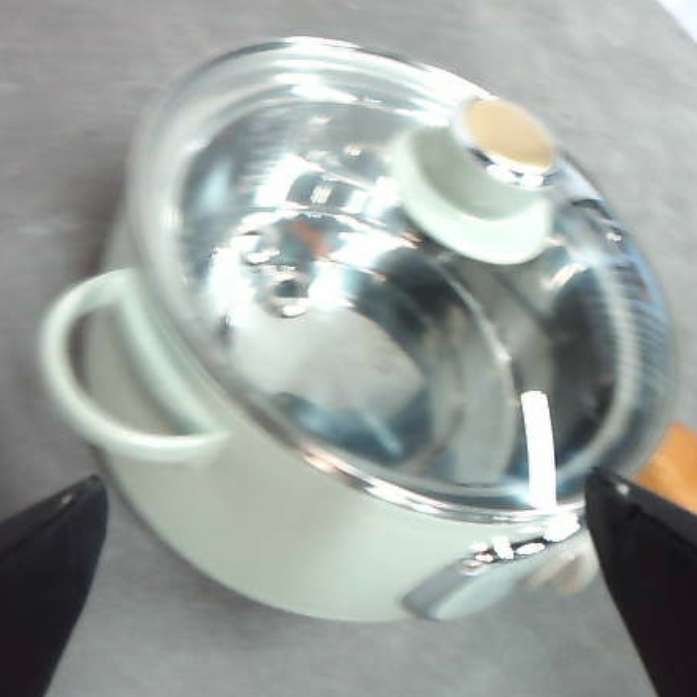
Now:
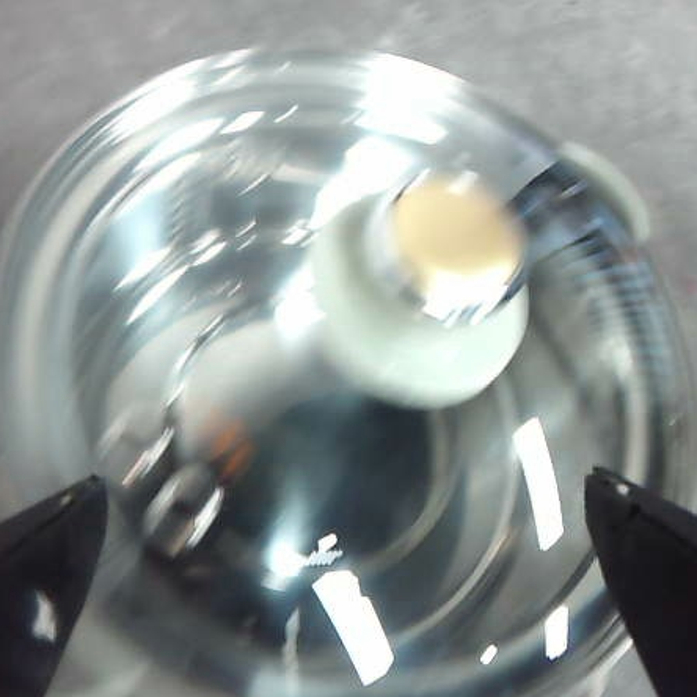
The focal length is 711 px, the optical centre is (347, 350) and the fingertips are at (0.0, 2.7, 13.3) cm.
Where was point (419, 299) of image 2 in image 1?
[488, 159]
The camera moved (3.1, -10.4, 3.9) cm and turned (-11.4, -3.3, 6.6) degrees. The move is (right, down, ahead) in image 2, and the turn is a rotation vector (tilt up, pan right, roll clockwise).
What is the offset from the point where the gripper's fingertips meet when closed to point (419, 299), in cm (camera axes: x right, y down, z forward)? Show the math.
Same point in image 1: (488, 159)
Lens distortion: small
Corrected for the turn = (488, 159) rotated by (11.4, 3.3, -6.6) degrees = (511, -27)
Shift in y = -27 - 299 = -326 px
Pixels from centre = -27 - 350 = -377 px
Depth = (focal length * move down - pixels from centre * move ahead) / shift = (711 * (-10.4) - (-377) * 3.9) / (-326) = (-7394.4 - (-1470.3)) / (-326) = -5924.1 / (-326) = 18.2 cm
Right of the camera = (x - centre x) * depth / focal length = (419 - 347) * 18.2 / 711 = 1.8 cm
Down from the camera = (y - centre y) * depth / focal length = (299 - 350) * 18.2 / 711 = -1.3 cm
Offset = (right, down, depth) - fingertips = (1.8, -1.3, 18.2) - (0.0, 2.7, 13.3) = (1.8, -4.0, 4.9) cm
Between the fingers? no
